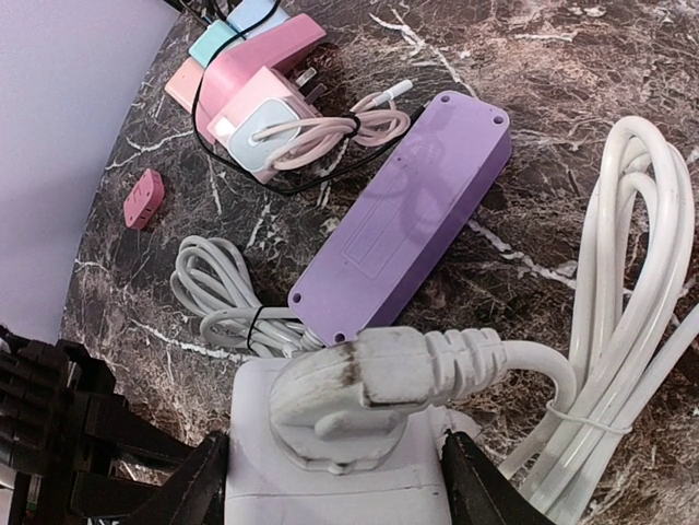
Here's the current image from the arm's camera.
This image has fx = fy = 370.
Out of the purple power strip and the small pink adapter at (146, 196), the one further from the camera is the small pink adapter.
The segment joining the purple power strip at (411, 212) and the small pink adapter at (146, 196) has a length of 32 cm.
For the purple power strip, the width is 6 cm.
